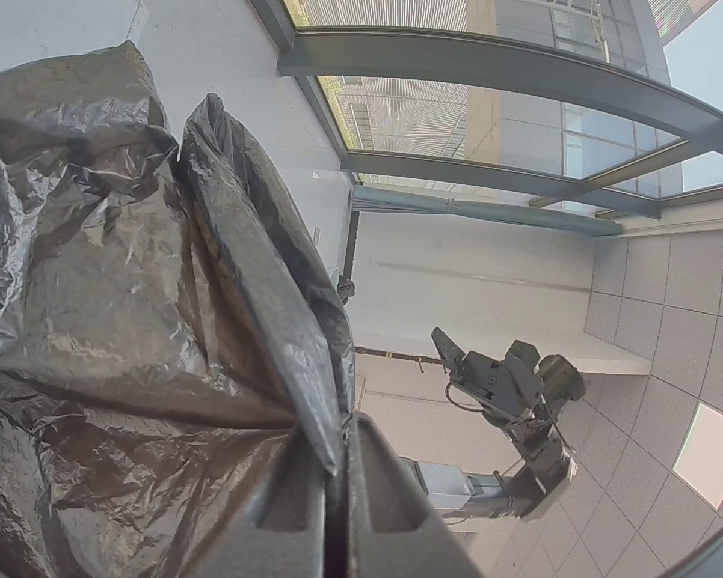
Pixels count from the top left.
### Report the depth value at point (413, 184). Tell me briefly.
3.07 metres or so.

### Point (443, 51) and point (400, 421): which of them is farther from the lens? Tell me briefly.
Point (400, 421) is the more distant one.

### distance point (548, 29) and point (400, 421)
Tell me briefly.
Straight line: 3.86 metres.

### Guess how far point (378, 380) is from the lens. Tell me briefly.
Roughly 3.67 metres from the viewpoint.

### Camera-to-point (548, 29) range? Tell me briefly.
Close to 0.76 metres.

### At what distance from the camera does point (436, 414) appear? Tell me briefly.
Approximately 3.70 metres.

